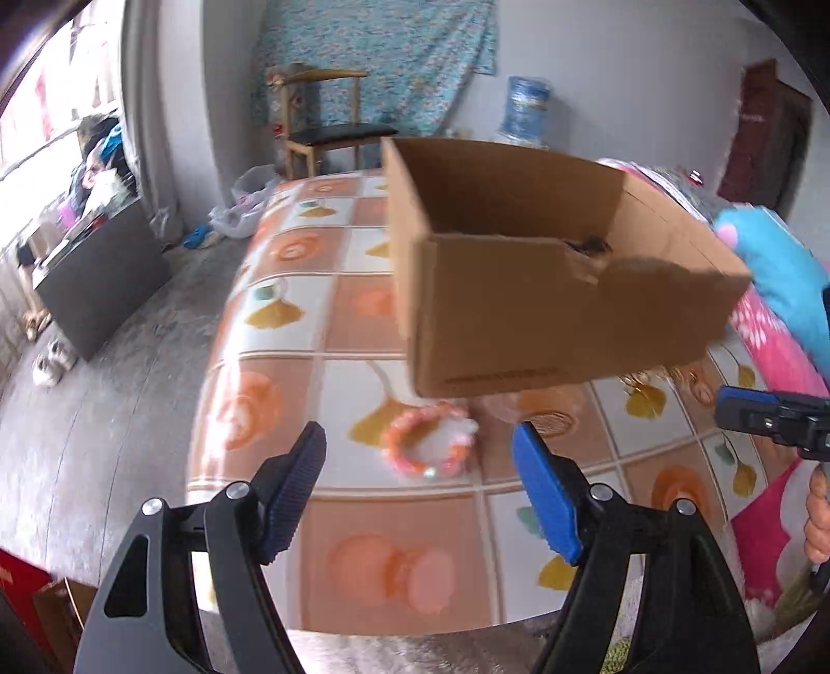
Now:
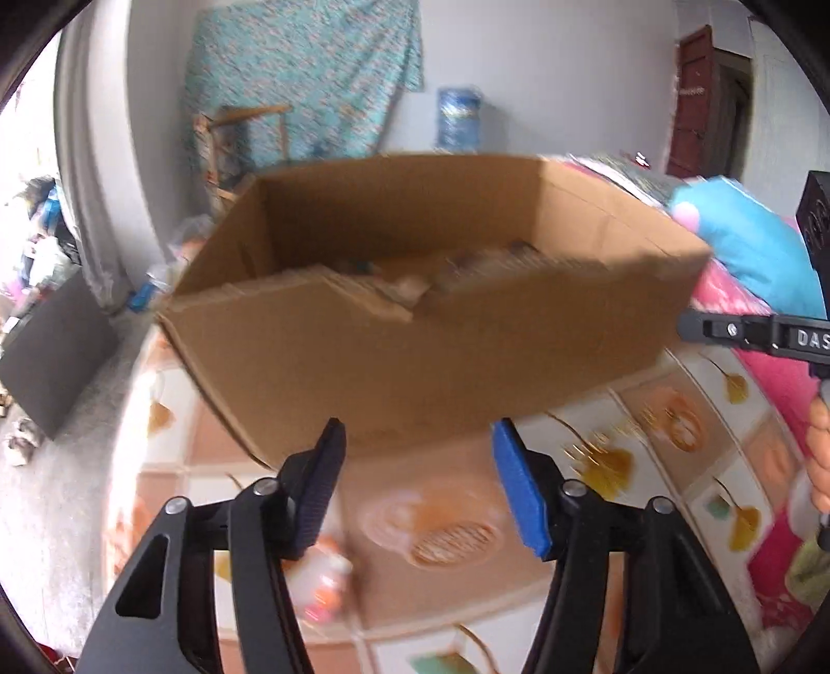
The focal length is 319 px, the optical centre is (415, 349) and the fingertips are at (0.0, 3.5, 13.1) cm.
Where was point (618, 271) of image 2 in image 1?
[694, 277]
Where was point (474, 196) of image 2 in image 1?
[566, 189]
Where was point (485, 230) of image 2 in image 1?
[571, 219]
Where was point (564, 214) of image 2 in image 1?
[638, 220]
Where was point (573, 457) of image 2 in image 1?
[624, 382]
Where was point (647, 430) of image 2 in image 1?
[676, 382]
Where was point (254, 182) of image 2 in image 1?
[399, 142]
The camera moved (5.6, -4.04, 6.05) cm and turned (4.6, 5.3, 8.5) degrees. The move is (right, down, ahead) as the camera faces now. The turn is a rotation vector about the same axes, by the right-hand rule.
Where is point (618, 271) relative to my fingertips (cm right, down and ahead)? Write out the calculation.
Same point in image 1: (694, 277)
Lens distortion: too large to triangulate
Estimated depth ≈ 11.6 cm
Right of the camera ≈ 8.8 cm
Down from the camera ≈ -3.4 cm
Offset = (right, down, depth) − fingertips = (8.8, -3.4, 11.6) − (0.0, 3.5, 13.1) = (8.8, -6.9, -1.5) cm
Between the fingers? no
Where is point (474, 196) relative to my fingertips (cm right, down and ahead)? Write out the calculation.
Same point in image 1: (566, 189)
Lens distortion: too large to triangulate
Estimated depth ≈ 29.3 cm
Right of the camera ≈ 6.0 cm
Down from the camera ≈ -15.5 cm
Offset = (right, down, depth) − fingertips = (6.0, -15.5, 29.3) − (0.0, 3.5, 13.1) = (6.0, -19.0, 16.2) cm
Between the fingers? no
